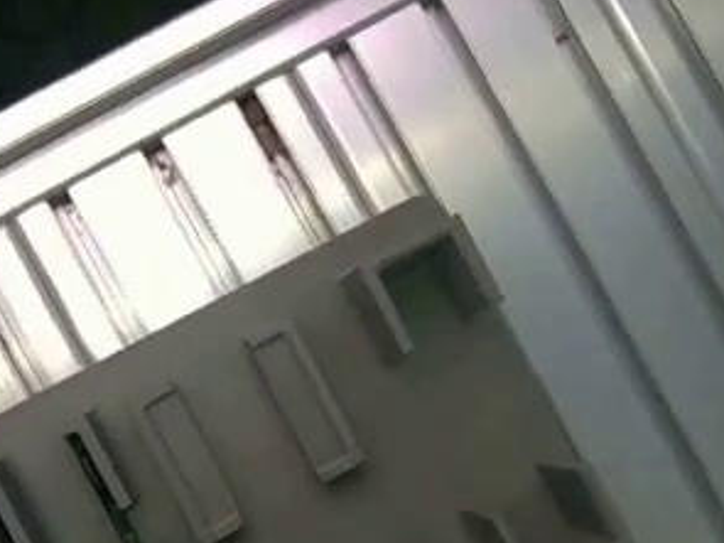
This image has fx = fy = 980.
Input: How far into the scene is the point at [489, 438], counting from the camera?
Output: approx. 0.358 m
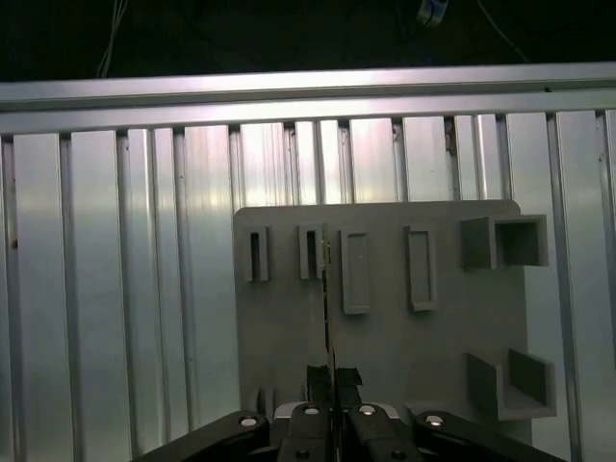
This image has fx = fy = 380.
Input: How far into the scene is the point at [227, 207], counting from the camera?
Output: approx. 0.272 m
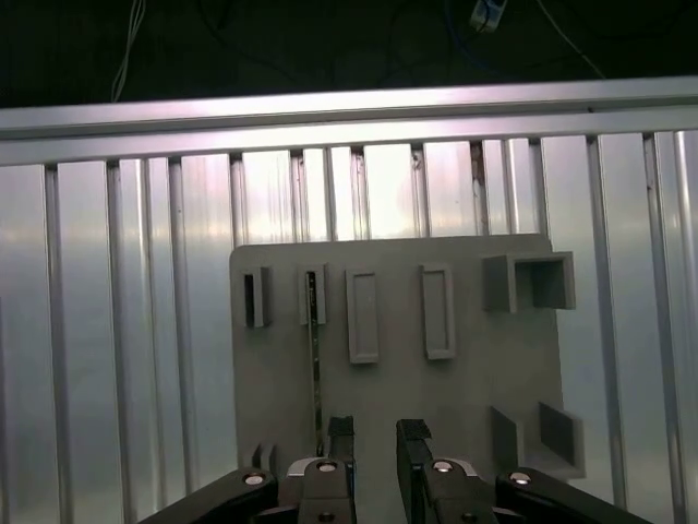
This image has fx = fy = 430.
Input: How far into the scene is the point at [348, 215], counting from the camera?
Output: approx. 0.284 m
